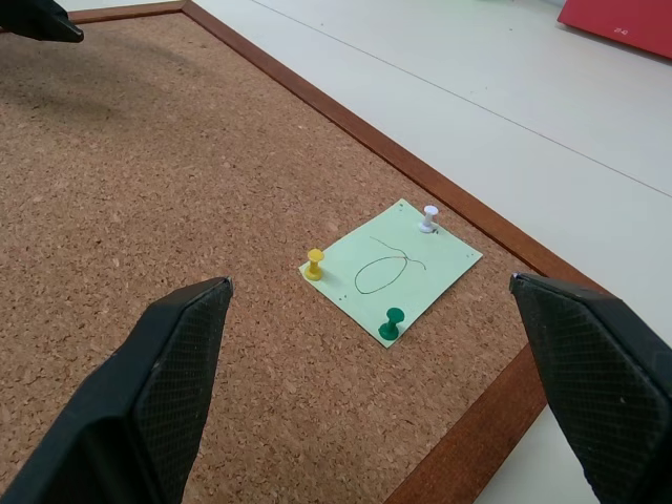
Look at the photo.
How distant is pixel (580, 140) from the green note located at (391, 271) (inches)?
8.7

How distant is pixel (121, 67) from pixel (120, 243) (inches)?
6.2

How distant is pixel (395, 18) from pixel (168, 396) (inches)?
17.8

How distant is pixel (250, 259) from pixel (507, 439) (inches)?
4.6

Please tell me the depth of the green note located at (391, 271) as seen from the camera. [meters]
0.180

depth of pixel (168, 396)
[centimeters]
6.6

